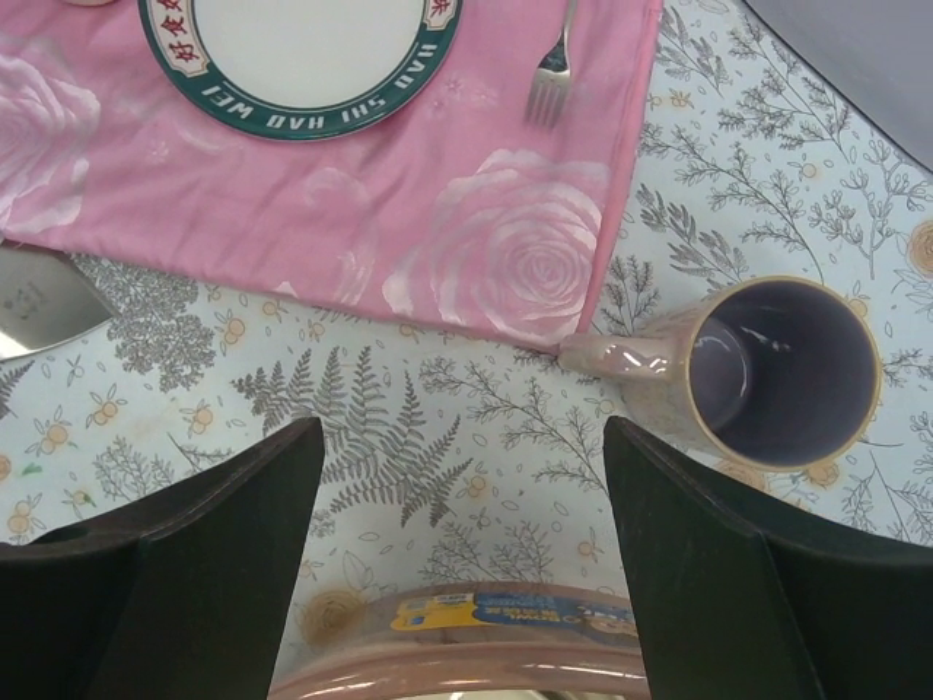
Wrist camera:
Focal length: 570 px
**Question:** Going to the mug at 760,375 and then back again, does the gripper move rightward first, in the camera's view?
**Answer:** Yes

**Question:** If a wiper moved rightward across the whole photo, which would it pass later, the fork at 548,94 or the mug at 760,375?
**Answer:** The mug

